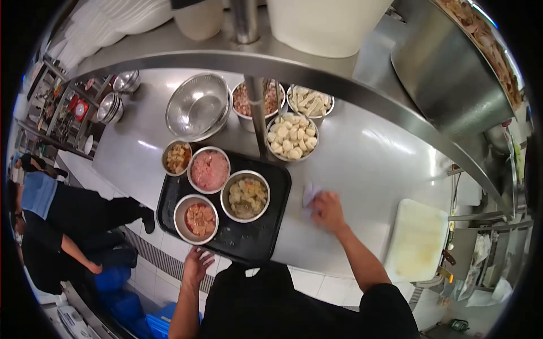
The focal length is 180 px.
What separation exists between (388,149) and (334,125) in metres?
0.24

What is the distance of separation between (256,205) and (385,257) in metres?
0.53

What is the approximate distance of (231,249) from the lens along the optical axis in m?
0.53

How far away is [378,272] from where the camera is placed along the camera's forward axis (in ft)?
1.18

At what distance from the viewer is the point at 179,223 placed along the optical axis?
50.6 centimetres

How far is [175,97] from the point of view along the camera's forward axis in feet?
1.64

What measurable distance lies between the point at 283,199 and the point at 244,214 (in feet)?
0.44

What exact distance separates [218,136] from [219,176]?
7.35 inches

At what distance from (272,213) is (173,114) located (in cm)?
48.5

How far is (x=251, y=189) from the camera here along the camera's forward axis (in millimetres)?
518

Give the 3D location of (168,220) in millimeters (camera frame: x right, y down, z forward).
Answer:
(-387, 169, 547)

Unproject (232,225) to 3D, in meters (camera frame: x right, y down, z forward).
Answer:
(-0.132, 0.168, 0.553)

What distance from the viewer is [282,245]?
1.942ft

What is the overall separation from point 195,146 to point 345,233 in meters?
0.56

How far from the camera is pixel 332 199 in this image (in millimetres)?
506

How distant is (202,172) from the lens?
1.651ft

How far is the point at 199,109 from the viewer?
1.830ft

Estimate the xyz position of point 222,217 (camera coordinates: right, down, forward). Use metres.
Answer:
(-0.171, 0.144, 0.564)
